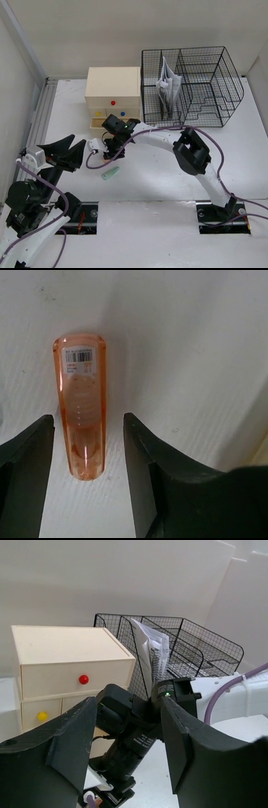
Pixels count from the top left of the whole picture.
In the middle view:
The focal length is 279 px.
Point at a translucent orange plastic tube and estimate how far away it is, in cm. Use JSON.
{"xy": [81, 396], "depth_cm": 14.3}
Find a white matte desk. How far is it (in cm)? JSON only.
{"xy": [188, 291], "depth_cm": 14.5}
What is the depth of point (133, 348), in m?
0.151
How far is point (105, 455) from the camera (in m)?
0.168
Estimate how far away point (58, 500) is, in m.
0.175
